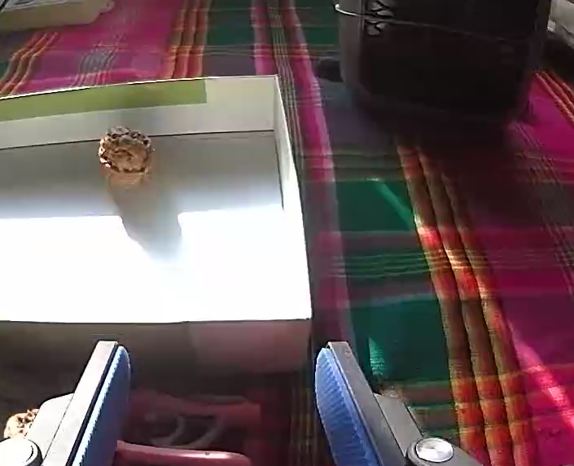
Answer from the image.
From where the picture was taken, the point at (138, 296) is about 194 mm away.
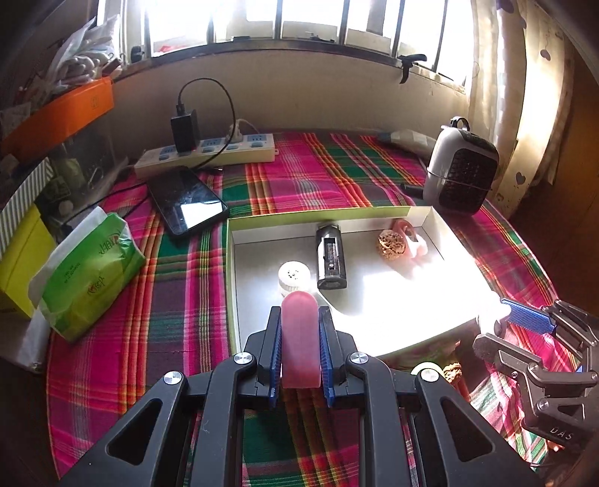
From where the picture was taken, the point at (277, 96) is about 410 mm away.
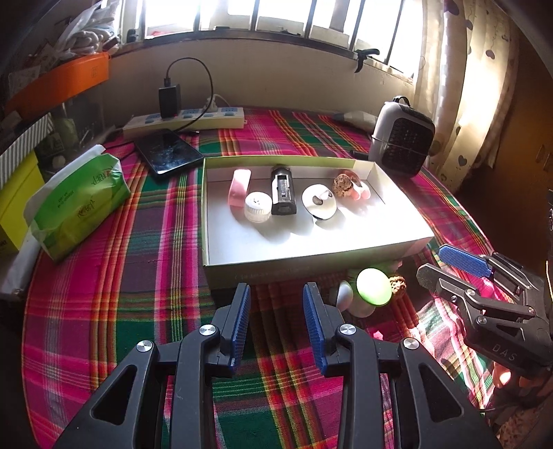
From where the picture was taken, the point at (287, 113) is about 479 mm away.
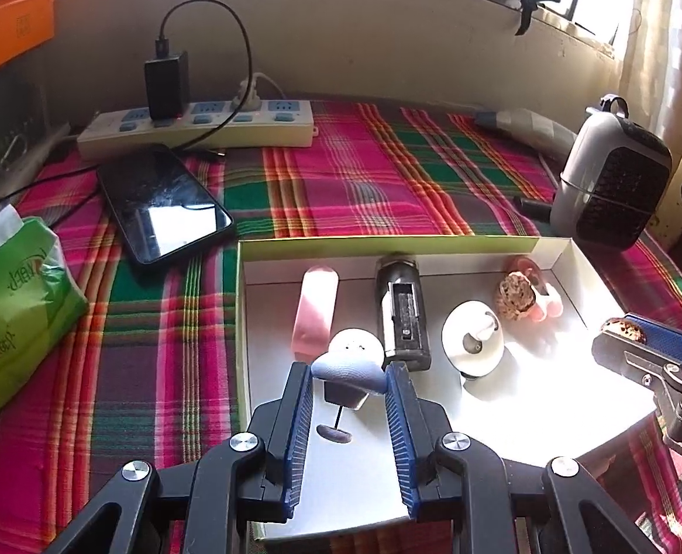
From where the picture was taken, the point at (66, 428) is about 133 mm away.
